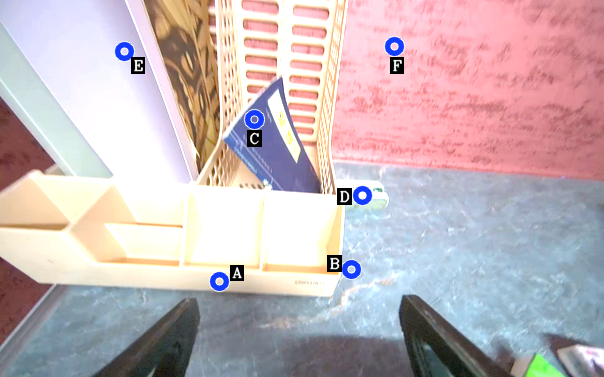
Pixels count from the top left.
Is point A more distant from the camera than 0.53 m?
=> No.
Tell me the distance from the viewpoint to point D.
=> 0.343 m.
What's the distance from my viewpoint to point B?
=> 0.276 m.
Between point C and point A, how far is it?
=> 0.162 m.
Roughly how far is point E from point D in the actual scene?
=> 0.317 m.
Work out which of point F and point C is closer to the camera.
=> Point C.
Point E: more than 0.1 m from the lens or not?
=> Yes.
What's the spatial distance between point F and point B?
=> 0.352 m.
